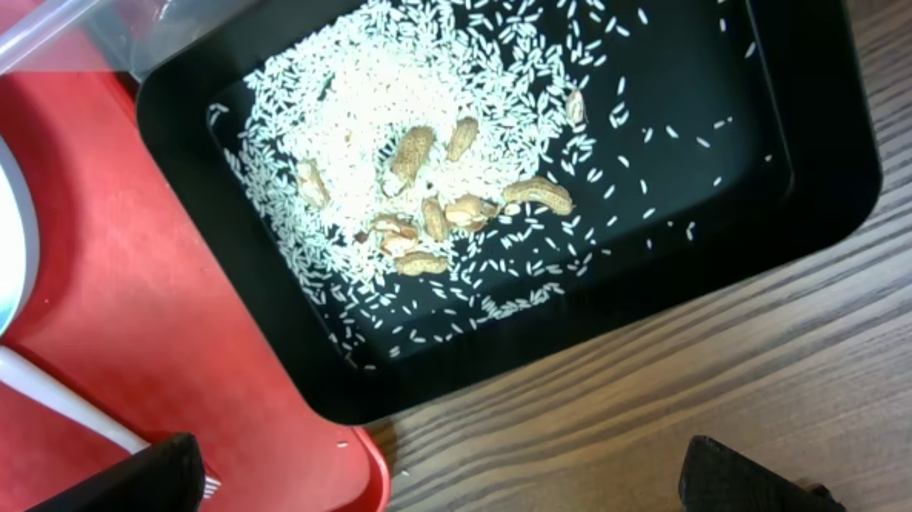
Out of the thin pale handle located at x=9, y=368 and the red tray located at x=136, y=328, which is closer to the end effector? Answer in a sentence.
The red tray is closer.
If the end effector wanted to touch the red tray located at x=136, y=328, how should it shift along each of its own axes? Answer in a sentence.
The hand-frame displacement from the fingertips to the red tray located at x=136, y=328 is 17.8 cm left, 7.6 cm down and 17.5 cm forward.
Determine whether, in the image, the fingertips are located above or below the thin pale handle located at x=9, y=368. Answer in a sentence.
In the image, the fingertips are below the thin pale handle located at x=9, y=368.
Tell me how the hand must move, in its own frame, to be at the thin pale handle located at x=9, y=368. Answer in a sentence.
It's 25.8 cm left, 10.1 cm down and 17.0 cm forward.
